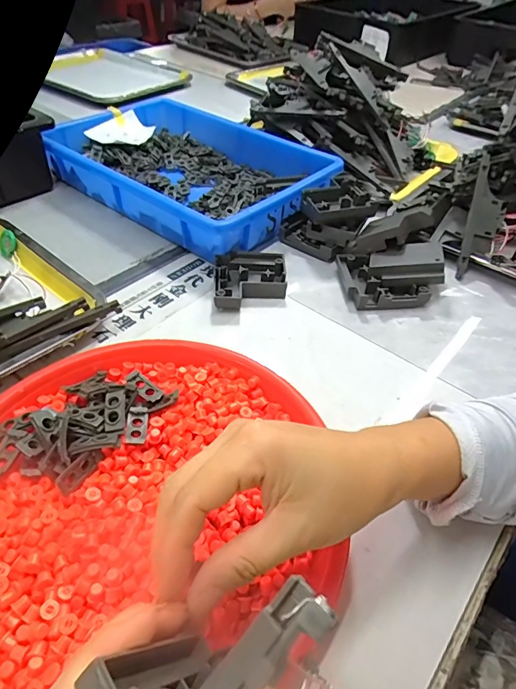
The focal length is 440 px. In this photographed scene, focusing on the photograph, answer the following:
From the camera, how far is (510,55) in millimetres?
1139

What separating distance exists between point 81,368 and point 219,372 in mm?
108

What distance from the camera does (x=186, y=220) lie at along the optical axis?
18.62 inches

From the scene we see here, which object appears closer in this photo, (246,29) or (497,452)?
(497,452)

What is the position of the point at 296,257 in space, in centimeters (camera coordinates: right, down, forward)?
(4.6, -10.3, 52.7)

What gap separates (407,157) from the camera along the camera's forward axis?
65.9cm

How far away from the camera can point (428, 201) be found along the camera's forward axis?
0.542 m

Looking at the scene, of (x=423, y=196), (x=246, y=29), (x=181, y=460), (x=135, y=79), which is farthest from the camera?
(x=246, y=29)

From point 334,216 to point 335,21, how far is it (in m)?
0.973

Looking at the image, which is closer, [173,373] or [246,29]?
[173,373]

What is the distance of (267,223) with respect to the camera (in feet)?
1.727

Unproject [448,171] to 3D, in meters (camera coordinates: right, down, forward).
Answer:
(0.271, -0.246, 0.628)

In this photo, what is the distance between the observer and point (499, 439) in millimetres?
246

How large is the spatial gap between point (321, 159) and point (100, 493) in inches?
19.86

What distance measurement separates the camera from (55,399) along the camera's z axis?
1.088ft

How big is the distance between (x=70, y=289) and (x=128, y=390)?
170mm

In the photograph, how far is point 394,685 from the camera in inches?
9.12

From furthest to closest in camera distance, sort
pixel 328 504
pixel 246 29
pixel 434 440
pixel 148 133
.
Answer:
1. pixel 246 29
2. pixel 148 133
3. pixel 434 440
4. pixel 328 504

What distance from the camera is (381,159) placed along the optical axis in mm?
648

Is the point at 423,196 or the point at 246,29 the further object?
the point at 246,29

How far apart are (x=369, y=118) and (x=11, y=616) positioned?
0.698 m

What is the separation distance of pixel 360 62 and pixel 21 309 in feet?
1.887

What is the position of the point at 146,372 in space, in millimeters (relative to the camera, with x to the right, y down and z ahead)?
(-90, 23, 357)
